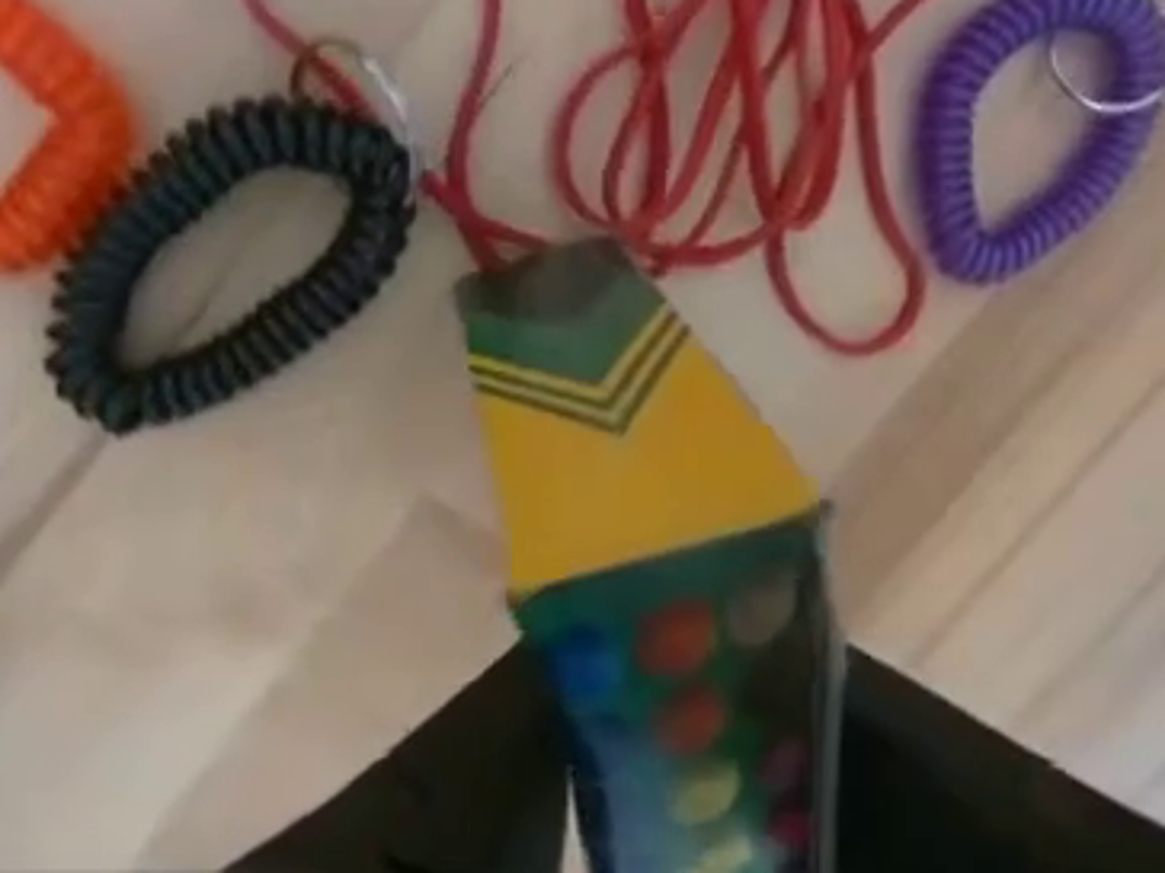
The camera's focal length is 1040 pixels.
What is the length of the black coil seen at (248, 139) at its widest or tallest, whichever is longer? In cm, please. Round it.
Somewhere around 6 cm.
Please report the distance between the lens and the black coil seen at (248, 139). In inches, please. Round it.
I'd estimate 6 in.
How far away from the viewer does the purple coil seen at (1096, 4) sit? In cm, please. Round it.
Close to 18 cm.
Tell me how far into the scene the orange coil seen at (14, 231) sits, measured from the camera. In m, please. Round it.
Somewhere near 0.14 m.
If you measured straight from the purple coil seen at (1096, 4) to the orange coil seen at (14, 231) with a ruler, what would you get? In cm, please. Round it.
Estimated: 18 cm.
